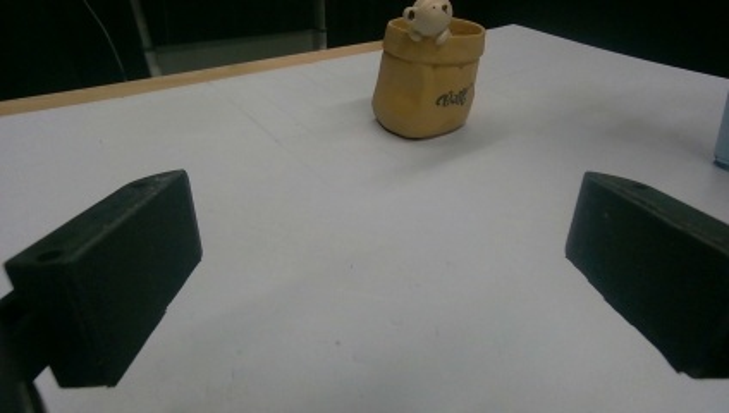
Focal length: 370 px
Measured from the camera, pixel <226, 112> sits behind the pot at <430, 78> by 0.056 metres.
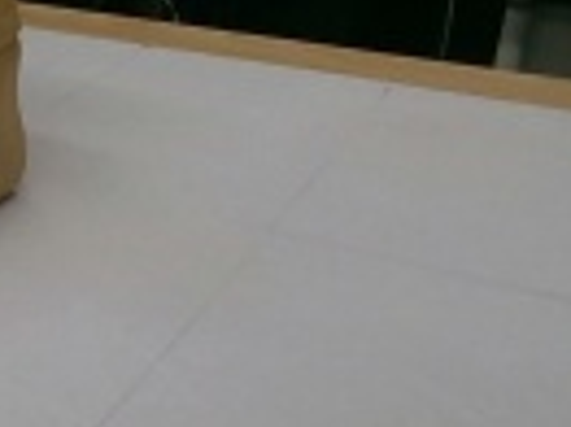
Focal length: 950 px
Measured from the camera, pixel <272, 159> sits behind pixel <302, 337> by 0.104 metres.
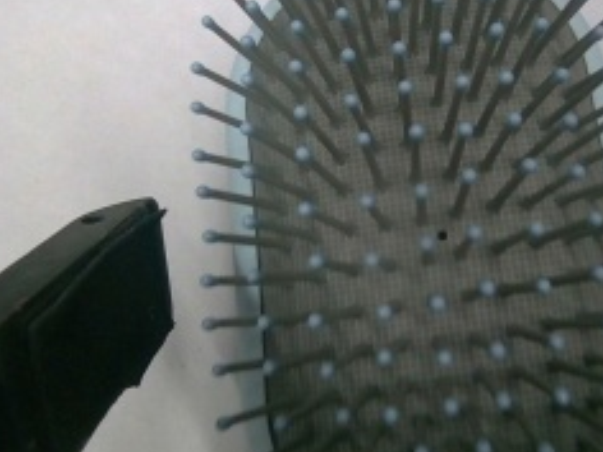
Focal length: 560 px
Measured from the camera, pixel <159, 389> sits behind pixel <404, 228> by 0.035 metres.
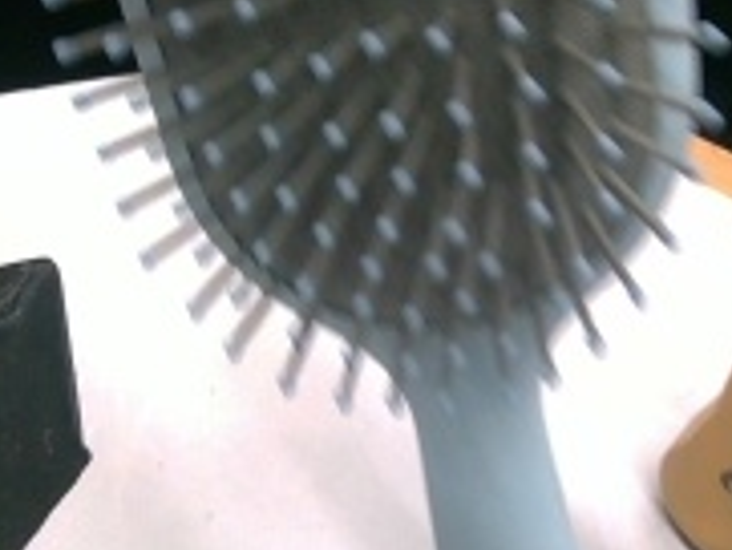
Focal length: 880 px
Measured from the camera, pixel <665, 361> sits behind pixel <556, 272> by 0.206 metres.
